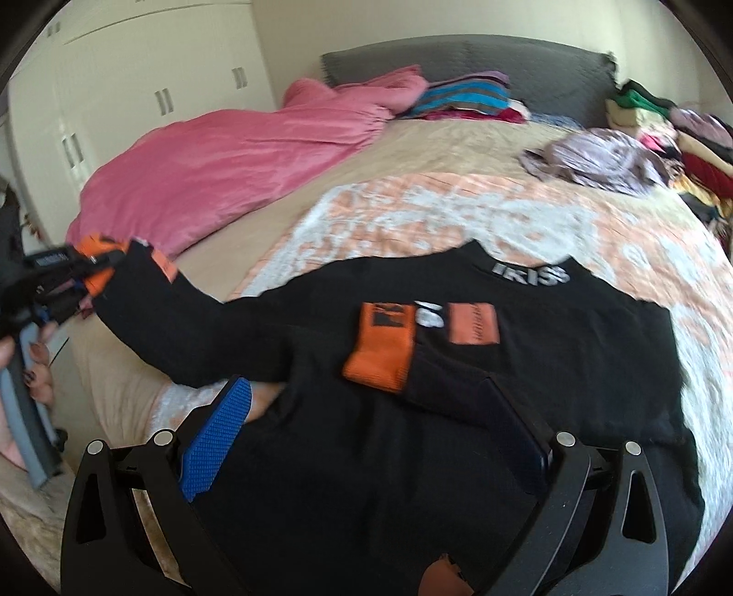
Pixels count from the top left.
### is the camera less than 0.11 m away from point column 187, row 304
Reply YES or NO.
NO

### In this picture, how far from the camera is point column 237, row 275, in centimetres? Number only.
40.9

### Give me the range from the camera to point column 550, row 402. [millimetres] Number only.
173

